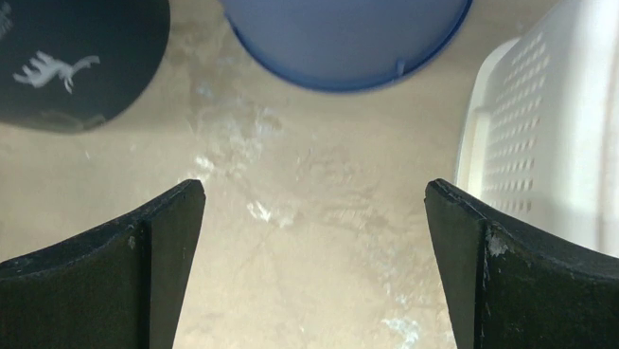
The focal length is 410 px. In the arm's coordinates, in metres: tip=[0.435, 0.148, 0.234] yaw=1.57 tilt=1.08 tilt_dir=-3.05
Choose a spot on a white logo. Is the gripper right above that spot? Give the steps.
White logo: pixel (56, 69)
Going straight down, the gripper lands at: (360, 206)
Offset right in the image ~ -0.218 m
Offset up in the image ~ 0.100 m
Image right, in the arm's axes = (cos(yaw), sin(yaw)) = (cos(1.57), sin(1.57)) = (0.001, 1.000)
Image up, in the arm's axes = (-sin(yaw), cos(yaw)) = (-1.000, 0.001)
Move = offset right * image right + offset up * image up = -0.218 * (0.001, 1.000) + 0.100 * (-1.000, 0.001) = (-0.100, -0.218) m
Goal = tip + move = (0.435, 0.148) + (-0.100, -0.218) = (0.335, -0.070) m
Distance to move = sqrt((-0.100)**2 + (-0.218)**2) = 0.240 m
Lined up (within 0.02 m)? 0.240 >= 0.02, so no
